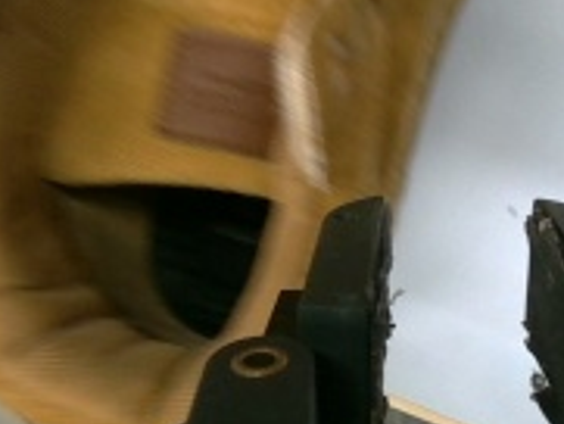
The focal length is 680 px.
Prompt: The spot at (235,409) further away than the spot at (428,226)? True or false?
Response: false

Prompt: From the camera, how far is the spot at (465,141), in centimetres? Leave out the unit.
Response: 25

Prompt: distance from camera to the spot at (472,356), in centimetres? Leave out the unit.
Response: 27

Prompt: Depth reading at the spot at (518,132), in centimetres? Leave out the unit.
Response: 25

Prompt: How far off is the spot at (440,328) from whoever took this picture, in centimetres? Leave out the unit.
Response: 27

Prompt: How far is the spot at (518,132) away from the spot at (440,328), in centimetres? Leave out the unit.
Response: 8

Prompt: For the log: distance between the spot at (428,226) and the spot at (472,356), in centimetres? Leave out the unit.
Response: 6

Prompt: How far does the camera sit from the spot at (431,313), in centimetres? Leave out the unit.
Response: 27

